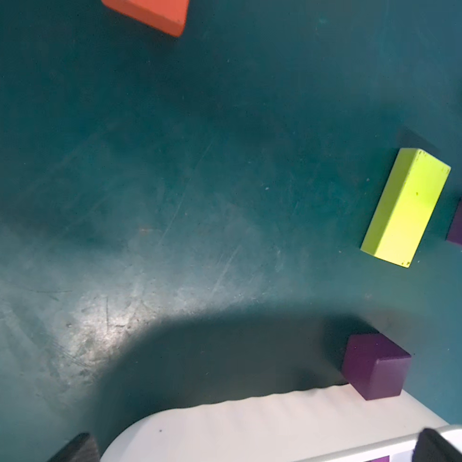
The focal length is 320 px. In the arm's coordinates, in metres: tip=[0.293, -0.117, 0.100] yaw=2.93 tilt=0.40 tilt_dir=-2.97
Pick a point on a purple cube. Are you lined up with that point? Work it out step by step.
Purple cube: pixel (375, 363)
Spot straight below the gripper: (196, 306)
Error right in the image: about 0.102 m
Error up in the image: about -0.042 m
Image right, in the arm's axes = (cos(yaw), sin(yaw)) = (cos(2.93), sin(2.93)) = (-0.978, 0.210)
Image up, in the arm's axes = (-sin(yaw), cos(yaw)) = (-0.210, -0.978)
Move = error right * image right + error up * image up = 0.102 * (-0.978, 0.210) + (-0.042) * (-0.210, -0.978) = (-0.091, 0.062) m
Goal = tip + move = (0.293, -0.117) + (-0.091, 0.062) = (0.202, -0.055) m
Distance to move = sqrt((-0.091)^2 + 0.062^2) = 0.110 m
Lined up (within 0.02 m)? 0.110 >= 0.02, so no
